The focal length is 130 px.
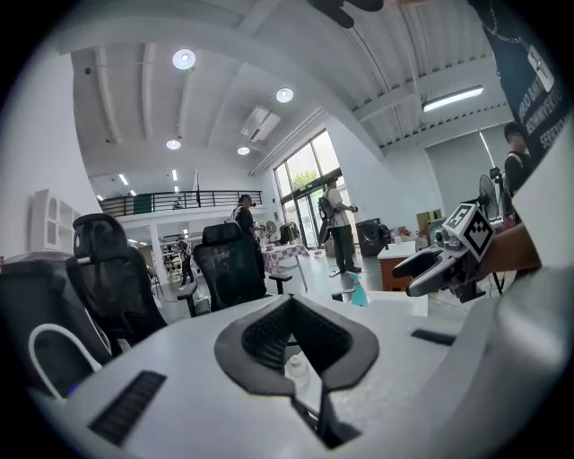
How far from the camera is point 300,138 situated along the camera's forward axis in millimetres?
4828

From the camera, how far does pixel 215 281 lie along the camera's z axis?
38.07 inches

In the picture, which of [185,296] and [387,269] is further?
[387,269]

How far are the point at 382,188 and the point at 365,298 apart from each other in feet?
12.225

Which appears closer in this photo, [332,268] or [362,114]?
[362,114]

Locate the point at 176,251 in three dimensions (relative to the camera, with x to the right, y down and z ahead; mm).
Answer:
(-4486, 909, 4486)

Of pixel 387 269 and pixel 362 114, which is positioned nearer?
pixel 387 269

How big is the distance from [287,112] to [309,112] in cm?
87.0

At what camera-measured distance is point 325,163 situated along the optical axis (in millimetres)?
4636

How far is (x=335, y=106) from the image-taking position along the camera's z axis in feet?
4.345

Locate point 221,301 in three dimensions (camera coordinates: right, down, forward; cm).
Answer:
(-53.2, 57.7, 93.3)

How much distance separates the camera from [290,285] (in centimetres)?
244.7

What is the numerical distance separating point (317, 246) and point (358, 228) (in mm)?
2297

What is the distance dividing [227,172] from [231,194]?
3.848 ft

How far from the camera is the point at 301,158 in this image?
535.0 cm

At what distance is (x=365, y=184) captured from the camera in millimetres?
3543

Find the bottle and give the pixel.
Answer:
(295,367)

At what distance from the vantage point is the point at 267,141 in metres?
5.589
